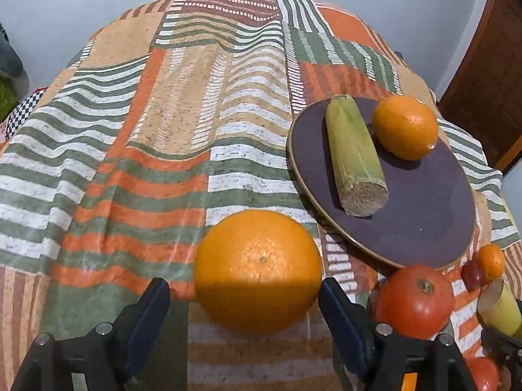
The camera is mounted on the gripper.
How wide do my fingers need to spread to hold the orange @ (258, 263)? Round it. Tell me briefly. Probably around 6 centimetres.
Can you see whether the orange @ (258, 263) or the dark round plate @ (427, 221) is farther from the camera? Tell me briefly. That's the dark round plate.
